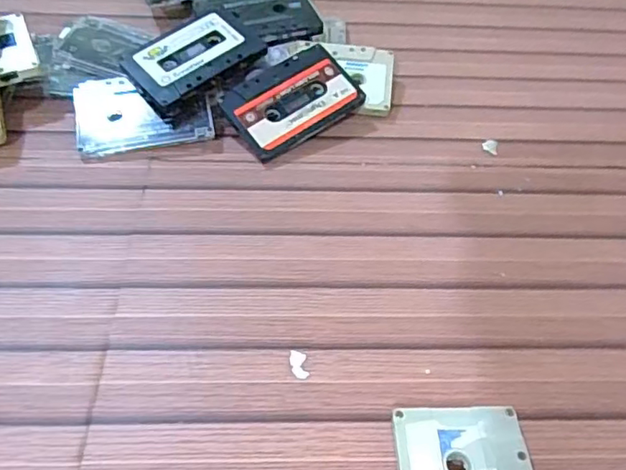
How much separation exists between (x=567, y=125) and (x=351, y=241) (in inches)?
8.82

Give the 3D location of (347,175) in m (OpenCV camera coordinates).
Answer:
(0.026, -0.044, 0.420)

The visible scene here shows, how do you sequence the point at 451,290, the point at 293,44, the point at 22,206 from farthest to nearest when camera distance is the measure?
the point at 293,44
the point at 22,206
the point at 451,290

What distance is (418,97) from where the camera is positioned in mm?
486

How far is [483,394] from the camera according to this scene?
1.019ft

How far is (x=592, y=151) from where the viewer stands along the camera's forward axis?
17.62 inches

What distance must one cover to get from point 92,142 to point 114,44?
10.8cm

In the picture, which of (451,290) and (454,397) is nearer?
(454,397)

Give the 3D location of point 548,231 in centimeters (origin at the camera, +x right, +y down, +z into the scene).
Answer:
(16.3, -0.2, 39.5)

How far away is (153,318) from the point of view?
0.336 meters

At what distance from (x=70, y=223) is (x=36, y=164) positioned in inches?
2.78

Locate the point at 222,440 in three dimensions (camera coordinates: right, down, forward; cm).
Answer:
(-4.6, 10.5, 28.9)

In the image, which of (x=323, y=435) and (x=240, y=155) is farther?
(x=240, y=155)

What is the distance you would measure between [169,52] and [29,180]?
144 millimetres

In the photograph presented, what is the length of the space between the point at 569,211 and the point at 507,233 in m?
0.055

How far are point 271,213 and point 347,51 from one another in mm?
177

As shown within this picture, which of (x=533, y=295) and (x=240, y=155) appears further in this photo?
(x=240, y=155)

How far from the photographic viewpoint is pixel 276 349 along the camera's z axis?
12.77 inches

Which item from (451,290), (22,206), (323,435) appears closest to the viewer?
(323,435)

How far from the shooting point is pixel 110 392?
0.306 meters

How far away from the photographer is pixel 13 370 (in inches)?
12.25

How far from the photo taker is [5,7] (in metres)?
0.520

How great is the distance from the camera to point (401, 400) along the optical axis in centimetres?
30.8
